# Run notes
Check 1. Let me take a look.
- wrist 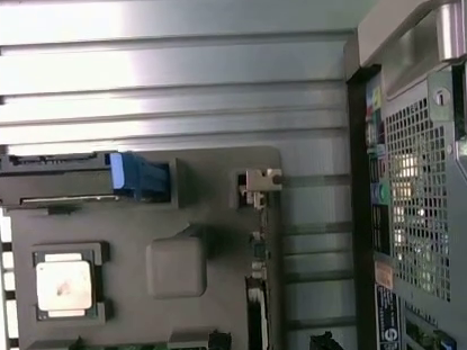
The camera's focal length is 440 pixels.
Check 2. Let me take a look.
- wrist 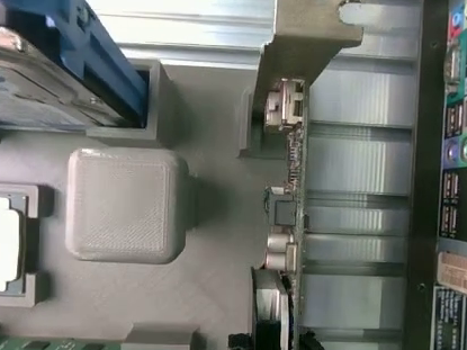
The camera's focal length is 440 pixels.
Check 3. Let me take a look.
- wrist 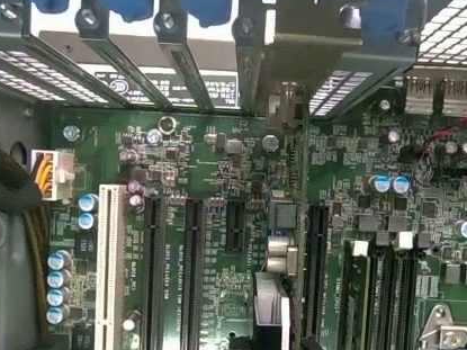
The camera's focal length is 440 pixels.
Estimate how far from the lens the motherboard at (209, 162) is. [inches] 8.9 inches
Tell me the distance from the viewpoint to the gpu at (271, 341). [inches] 4.9 inches
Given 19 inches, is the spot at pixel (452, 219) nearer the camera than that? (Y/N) Y
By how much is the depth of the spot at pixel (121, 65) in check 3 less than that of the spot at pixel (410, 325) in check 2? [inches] 3.4 inches
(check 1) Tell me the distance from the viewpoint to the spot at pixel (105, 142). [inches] 14.7 inches
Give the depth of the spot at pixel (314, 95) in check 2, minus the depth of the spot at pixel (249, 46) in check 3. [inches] 5.5 inches
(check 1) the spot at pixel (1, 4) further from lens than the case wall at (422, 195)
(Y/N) Y
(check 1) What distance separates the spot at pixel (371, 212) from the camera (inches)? 13.7 inches
